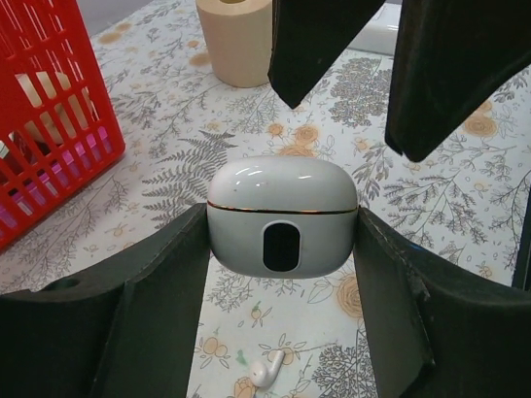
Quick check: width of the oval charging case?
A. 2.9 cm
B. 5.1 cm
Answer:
B
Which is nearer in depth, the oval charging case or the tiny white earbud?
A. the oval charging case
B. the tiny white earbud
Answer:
A
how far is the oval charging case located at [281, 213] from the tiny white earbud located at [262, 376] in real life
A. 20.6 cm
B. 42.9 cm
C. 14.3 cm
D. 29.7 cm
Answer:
A
